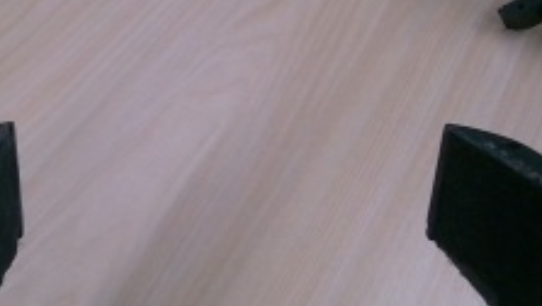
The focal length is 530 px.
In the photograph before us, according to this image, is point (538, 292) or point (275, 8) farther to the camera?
point (275, 8)

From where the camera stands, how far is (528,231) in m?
0.082

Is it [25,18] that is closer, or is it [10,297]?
[10,297]

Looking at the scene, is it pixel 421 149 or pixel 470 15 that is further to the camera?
pixel 470 15

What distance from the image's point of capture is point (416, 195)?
0.284m

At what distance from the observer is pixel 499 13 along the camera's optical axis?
0.333 meters

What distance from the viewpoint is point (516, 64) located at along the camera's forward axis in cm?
33.7

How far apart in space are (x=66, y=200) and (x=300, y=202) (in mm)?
115

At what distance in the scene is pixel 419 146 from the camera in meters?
0.298

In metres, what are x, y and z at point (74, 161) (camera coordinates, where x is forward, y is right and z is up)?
(0.255, -0.100, -0.005)

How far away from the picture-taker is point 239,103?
28.9 cm

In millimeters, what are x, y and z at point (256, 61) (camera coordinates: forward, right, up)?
(304, -9, 53)

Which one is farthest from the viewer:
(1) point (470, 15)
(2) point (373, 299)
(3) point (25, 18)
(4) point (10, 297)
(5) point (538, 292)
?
(1) point (470, 15)

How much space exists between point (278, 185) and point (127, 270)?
0.085 metres

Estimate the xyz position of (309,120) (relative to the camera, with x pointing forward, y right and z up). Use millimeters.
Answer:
(292, 20, 18)

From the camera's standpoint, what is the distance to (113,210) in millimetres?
248

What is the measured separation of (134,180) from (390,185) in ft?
0.425

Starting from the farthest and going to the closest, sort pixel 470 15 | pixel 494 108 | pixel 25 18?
pixel 470 15, pixel 494 108, pixel 25 18

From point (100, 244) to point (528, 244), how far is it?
0.649 ft

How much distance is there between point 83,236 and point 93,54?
0.107 metres

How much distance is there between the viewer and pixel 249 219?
0.854ft

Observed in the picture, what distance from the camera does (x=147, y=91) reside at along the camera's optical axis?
281mm
